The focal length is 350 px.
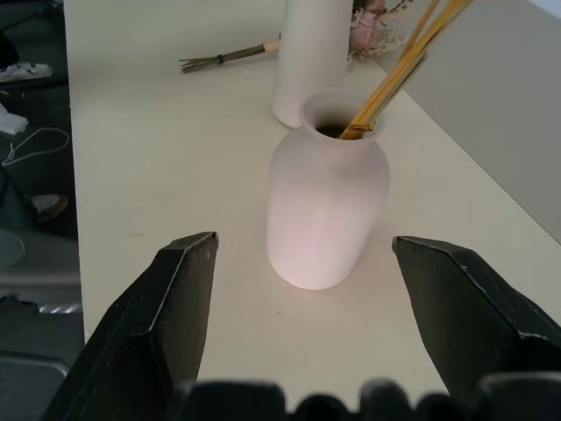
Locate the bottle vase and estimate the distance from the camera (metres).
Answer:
[326, 202], 0.197 metres

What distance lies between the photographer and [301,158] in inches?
7.69

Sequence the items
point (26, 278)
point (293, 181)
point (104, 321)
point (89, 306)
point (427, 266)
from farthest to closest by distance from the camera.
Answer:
point (26, 278), point (89, 306), point (293, 181), point (427, 266), point (104, 321)

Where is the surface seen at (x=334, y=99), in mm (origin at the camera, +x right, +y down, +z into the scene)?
(34, -65, 204)

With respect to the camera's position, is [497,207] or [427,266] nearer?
[427,266]

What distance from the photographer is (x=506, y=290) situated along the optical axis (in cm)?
6.5

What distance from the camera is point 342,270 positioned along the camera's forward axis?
25.7 centimetres

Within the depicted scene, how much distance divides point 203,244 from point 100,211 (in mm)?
264

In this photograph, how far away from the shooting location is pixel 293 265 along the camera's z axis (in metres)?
0.252

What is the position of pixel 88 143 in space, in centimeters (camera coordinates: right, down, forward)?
(-19.8, -7.1, 36.4)

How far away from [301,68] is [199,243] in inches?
11.25

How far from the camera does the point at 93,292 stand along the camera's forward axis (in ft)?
0.866

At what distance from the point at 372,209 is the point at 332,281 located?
7.9 cm

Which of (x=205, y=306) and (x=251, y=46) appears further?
(x=251, y=46)

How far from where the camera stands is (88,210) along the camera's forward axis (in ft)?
1.020

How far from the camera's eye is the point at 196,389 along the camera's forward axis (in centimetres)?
5.2

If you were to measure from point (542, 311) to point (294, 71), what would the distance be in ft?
1.022

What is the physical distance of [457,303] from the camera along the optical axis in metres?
0.072
